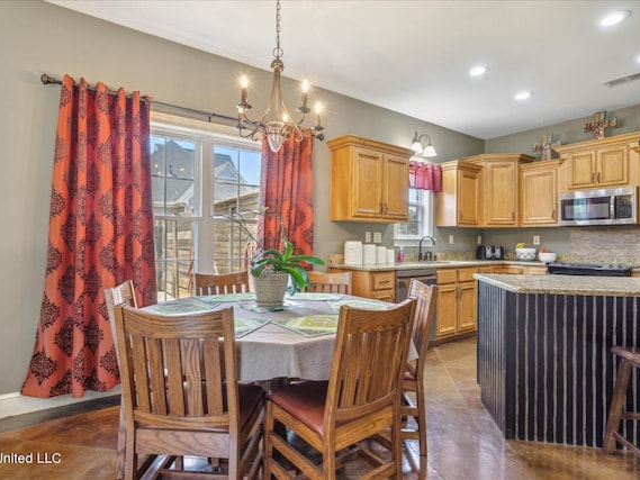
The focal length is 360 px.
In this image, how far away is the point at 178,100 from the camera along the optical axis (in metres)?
2.96

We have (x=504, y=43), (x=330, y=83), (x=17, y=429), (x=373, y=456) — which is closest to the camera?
(x=373, y=456)

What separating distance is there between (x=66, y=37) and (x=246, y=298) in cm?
223

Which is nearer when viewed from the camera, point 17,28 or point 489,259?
point 17,28

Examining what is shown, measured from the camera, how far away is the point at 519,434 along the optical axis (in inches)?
85.7

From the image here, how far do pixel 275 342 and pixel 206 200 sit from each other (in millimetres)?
2132

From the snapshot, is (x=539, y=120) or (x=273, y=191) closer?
(x=273, y=191)

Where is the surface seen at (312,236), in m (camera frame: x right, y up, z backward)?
(-0.08, 0.03, -3.62)

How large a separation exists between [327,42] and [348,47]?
0.65 ft

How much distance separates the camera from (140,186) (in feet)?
8.82

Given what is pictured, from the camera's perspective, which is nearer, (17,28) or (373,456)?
(373,456)

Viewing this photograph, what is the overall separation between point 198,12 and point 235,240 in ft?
6.02

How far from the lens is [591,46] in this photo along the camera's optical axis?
3.02 meters

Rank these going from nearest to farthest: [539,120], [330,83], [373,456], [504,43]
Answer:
[373,456] → [504,43] → [330,83] → [539,120]

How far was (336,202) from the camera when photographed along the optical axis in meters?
3.87

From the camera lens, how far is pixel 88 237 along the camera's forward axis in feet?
8.22

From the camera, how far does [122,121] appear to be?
258 cm

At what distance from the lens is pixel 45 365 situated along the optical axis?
237cm

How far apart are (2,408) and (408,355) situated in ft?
8.51

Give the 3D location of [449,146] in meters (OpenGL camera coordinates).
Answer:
(1.92, 1.38, -5.32)

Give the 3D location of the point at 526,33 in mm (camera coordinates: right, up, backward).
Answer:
(1645, 1644, -2858)

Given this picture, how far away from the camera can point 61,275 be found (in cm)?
241

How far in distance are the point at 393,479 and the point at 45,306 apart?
7.70ft
